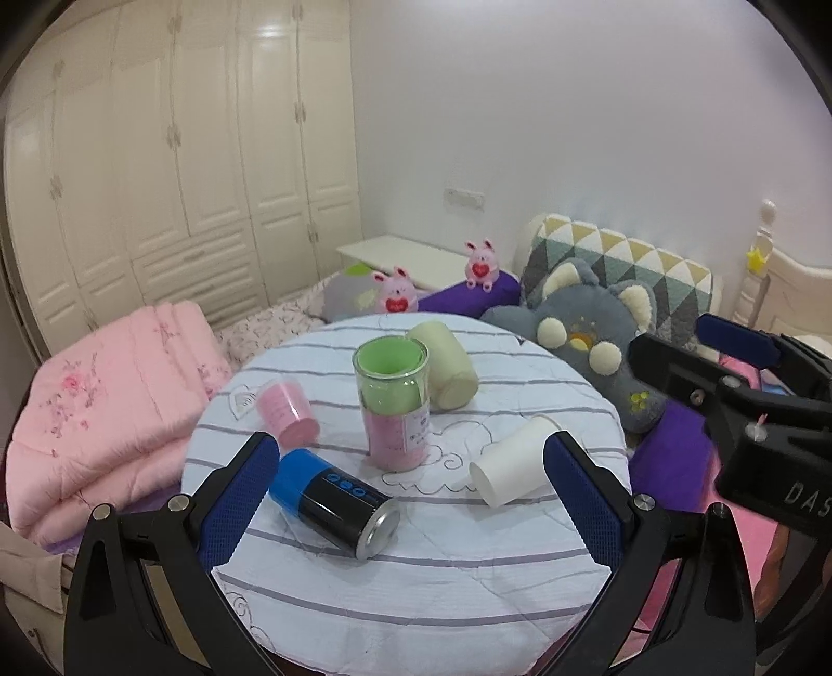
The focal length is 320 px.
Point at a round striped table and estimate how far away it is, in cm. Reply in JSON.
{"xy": [416, 583], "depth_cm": 21.4}
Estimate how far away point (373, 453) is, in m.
0.322
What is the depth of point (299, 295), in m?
2.106
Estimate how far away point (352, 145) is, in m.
1.865
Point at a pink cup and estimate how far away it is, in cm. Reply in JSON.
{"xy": [286, 411], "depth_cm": 32.7}
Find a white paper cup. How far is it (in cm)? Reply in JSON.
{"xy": [512, 462], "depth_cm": 26.0}
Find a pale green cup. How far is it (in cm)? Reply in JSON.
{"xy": [445, 364], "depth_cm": 37.8}
